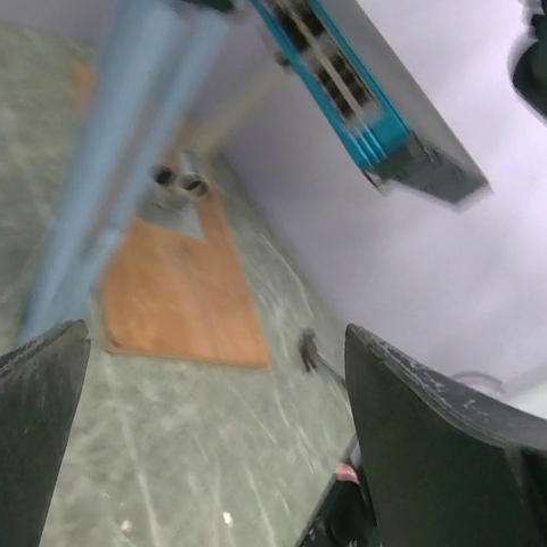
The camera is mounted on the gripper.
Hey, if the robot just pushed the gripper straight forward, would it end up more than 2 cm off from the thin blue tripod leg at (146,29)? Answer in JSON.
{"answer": true}
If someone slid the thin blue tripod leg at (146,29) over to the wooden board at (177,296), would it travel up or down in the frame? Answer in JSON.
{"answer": "down"}
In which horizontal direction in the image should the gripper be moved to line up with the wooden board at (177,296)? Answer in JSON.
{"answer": "left"}
